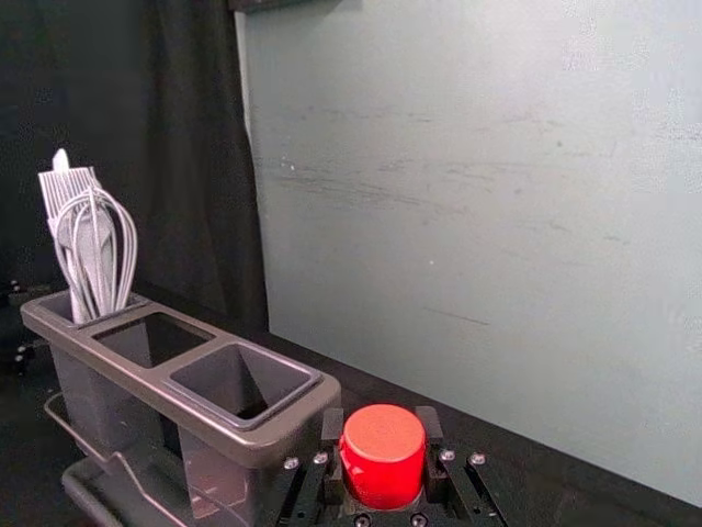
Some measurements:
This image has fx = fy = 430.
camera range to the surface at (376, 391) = 0.468 m
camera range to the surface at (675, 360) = 0.576 m
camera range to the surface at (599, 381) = 0.641 m
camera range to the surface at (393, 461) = 0.126 m
